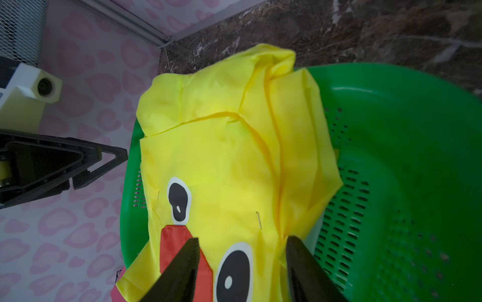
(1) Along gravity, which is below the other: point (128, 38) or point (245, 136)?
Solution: Point (128, 38).
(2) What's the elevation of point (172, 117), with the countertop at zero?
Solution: 9.8 cm.
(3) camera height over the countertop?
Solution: 18.6 cm.
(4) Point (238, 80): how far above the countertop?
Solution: 10.6 cm.
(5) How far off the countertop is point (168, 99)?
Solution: 10.1 cm.
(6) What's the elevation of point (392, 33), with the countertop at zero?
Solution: 0.0 cm.
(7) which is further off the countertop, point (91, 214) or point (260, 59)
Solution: Point (260, 59).
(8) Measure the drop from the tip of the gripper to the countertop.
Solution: 10.6 cm.
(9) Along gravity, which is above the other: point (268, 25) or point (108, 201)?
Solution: Point (108, 201).
